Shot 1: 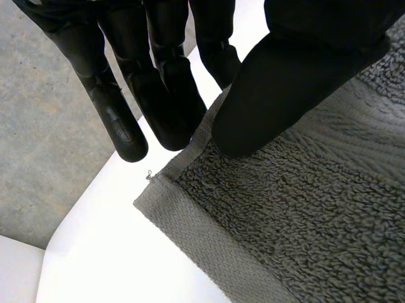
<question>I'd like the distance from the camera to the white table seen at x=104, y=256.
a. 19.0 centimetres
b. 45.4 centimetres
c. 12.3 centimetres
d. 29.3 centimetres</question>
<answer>d</answer>
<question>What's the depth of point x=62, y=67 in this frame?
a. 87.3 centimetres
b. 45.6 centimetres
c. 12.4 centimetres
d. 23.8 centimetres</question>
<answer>b</answer>
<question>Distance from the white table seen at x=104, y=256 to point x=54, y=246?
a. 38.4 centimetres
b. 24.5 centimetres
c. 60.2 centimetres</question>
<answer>b</answer>
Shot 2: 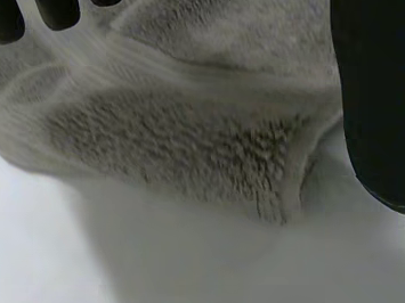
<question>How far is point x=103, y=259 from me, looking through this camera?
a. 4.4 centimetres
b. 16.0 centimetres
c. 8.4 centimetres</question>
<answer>b</answer>
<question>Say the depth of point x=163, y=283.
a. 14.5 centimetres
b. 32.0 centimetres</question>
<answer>a</answer>
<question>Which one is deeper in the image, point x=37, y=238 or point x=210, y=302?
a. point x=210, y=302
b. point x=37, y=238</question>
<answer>b</answer>
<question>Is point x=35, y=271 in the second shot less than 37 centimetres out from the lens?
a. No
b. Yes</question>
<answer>b</answer>
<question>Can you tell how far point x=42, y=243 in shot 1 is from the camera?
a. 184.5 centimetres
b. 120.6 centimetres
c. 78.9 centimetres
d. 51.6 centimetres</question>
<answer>d</answer>
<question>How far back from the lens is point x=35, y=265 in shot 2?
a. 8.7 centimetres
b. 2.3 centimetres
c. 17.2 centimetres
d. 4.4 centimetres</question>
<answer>c</answer>
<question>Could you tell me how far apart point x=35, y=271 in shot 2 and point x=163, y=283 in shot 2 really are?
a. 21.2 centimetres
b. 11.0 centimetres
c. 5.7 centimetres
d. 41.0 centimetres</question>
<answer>c</answer>
